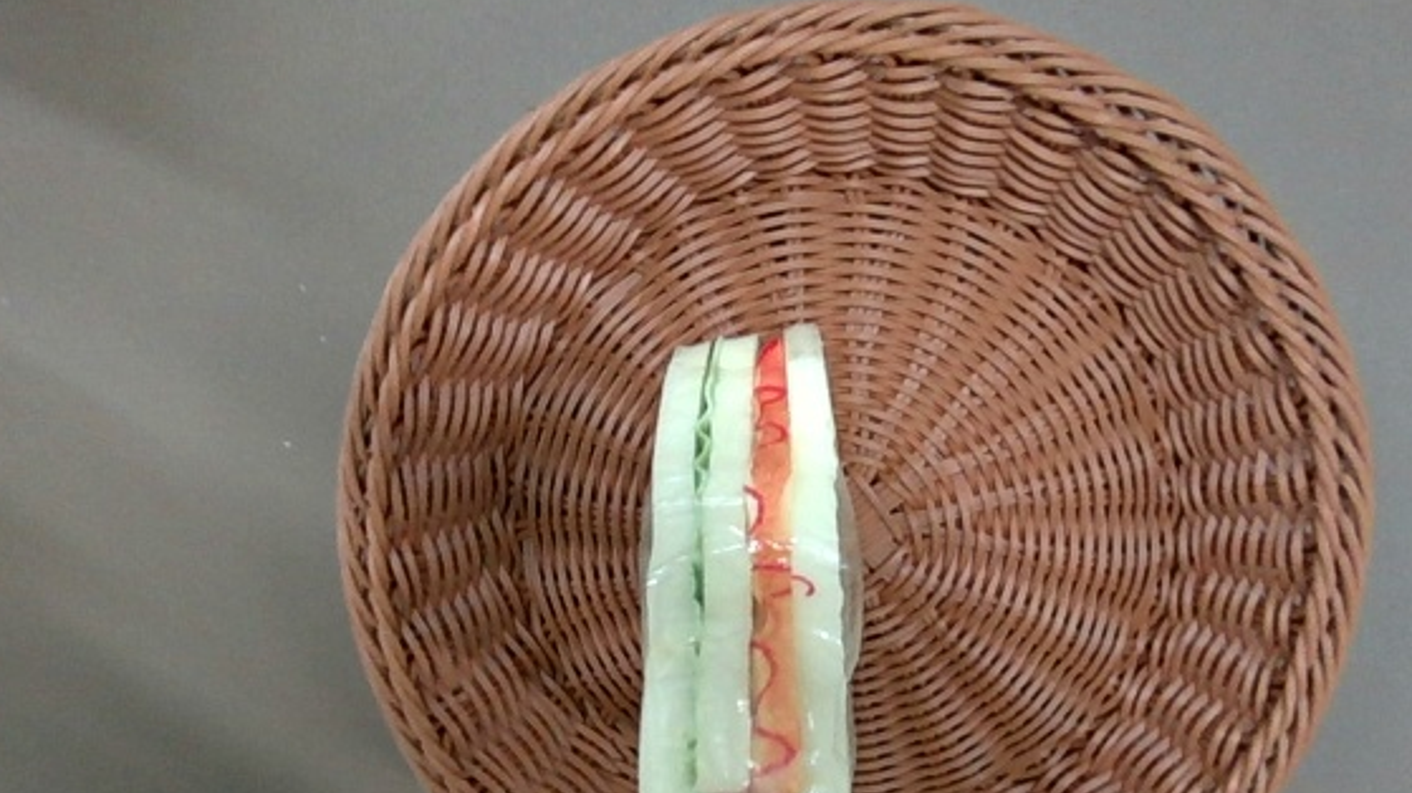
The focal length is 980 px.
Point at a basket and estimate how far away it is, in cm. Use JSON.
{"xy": [1102, 425], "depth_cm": 30.5}
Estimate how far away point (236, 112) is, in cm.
31.1
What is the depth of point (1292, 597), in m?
0.279
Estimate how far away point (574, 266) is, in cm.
29.9
